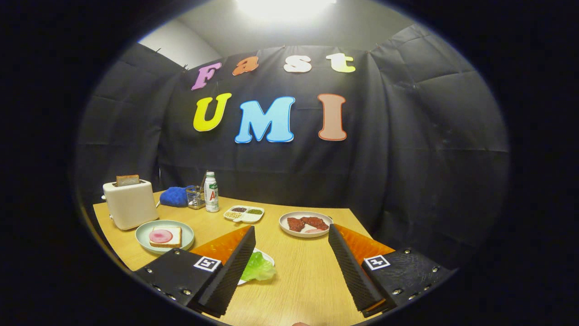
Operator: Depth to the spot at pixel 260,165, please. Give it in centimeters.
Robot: approx. 66.9 cm
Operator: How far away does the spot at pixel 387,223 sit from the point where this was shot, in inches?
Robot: approx. 20.9 in
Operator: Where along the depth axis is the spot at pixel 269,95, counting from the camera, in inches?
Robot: approx. 27.0 in
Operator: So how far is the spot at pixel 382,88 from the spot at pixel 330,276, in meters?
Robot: approx. 0.756 m
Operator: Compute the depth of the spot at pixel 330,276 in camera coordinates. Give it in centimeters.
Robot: approx. 18.6 cm
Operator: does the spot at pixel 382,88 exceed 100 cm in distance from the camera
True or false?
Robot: false
